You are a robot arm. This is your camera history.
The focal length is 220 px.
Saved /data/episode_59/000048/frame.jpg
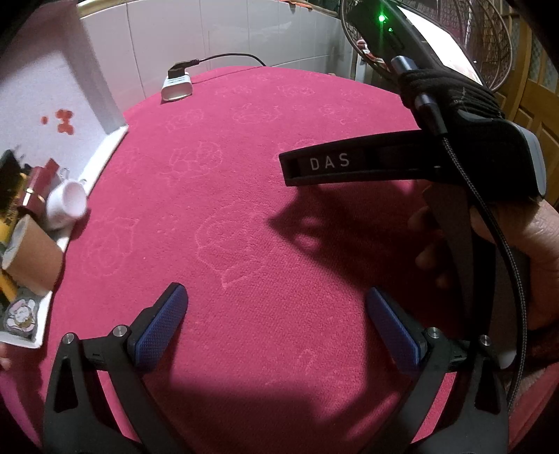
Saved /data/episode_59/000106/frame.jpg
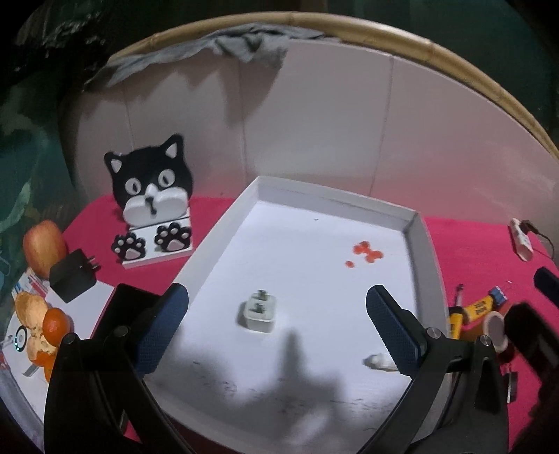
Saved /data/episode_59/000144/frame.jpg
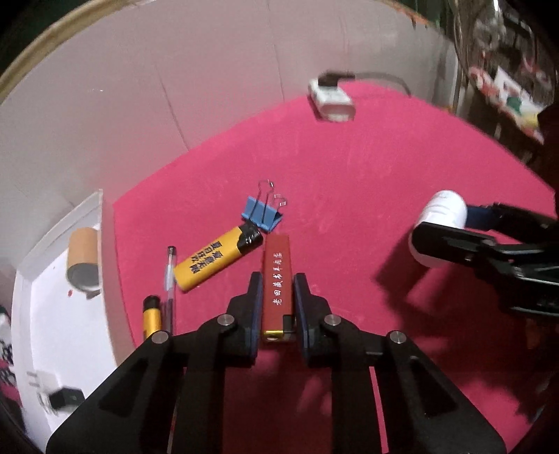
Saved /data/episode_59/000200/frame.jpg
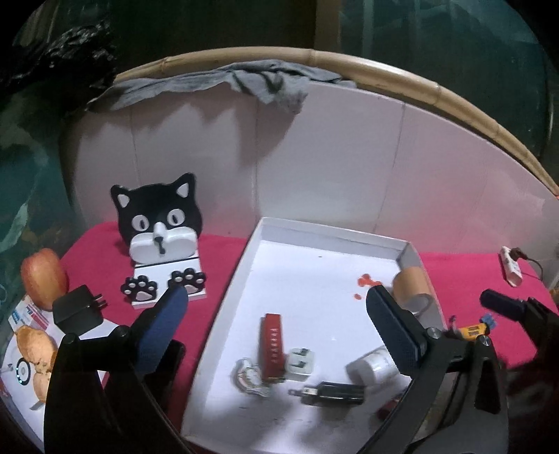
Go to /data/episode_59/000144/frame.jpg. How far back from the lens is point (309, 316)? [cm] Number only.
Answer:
8.6
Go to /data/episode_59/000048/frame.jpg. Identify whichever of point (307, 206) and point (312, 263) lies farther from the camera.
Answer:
point (307, 206)
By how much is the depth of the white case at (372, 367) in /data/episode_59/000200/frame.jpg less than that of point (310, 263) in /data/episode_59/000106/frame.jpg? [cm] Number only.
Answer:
9.2
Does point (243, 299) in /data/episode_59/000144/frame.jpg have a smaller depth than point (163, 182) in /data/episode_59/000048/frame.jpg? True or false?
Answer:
true
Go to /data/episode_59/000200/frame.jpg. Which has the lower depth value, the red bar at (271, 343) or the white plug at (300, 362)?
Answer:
white plug
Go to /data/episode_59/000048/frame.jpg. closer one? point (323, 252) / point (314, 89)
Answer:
point (323, 252)
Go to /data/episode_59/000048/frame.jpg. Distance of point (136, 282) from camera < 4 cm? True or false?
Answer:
false
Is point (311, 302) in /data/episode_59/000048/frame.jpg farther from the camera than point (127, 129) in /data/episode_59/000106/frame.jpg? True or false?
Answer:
false
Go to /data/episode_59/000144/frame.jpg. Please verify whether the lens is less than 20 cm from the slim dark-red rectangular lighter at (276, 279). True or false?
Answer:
true
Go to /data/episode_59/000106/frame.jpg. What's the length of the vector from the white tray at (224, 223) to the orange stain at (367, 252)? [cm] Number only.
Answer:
18.2
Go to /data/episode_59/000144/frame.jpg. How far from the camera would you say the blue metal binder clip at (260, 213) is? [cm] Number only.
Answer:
18.1
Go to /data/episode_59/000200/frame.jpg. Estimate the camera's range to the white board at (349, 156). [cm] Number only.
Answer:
26.8
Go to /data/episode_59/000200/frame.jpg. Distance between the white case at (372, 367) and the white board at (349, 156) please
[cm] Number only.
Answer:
25.2
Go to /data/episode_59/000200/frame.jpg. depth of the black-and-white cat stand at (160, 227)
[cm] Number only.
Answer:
25.6
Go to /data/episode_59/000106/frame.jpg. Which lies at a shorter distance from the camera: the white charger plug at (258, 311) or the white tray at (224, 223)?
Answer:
white charger plug
